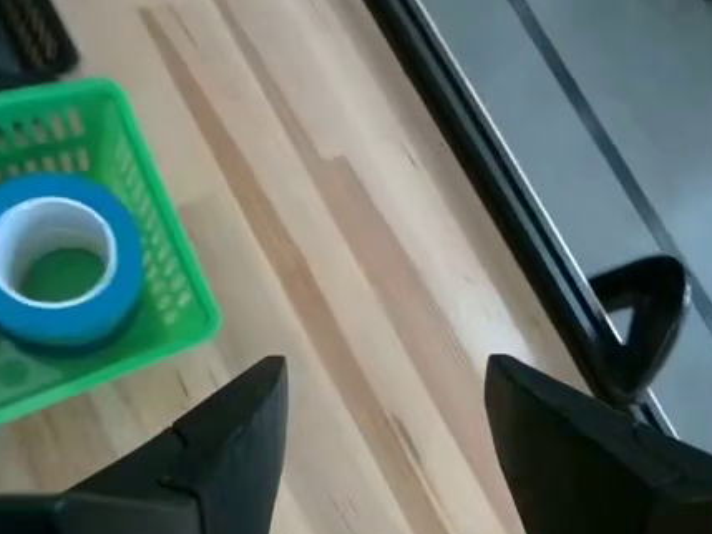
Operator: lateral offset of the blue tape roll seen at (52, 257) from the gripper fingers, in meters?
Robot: left: 0.137 meters
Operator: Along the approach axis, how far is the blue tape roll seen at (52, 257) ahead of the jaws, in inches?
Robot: 5.0 inches
